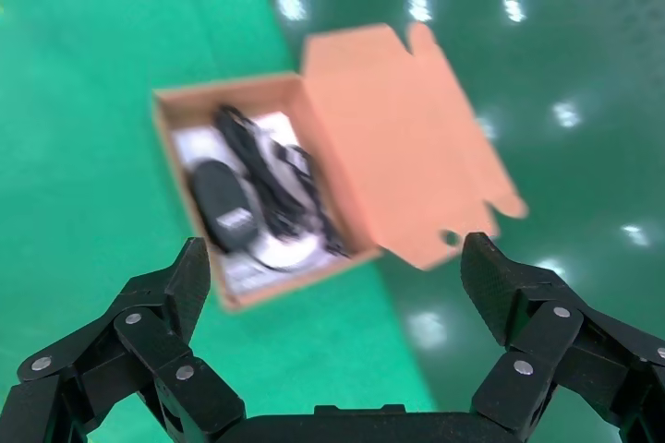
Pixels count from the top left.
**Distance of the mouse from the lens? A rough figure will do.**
44 cm

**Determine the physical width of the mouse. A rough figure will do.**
6 cm

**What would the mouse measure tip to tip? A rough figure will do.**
11 cm

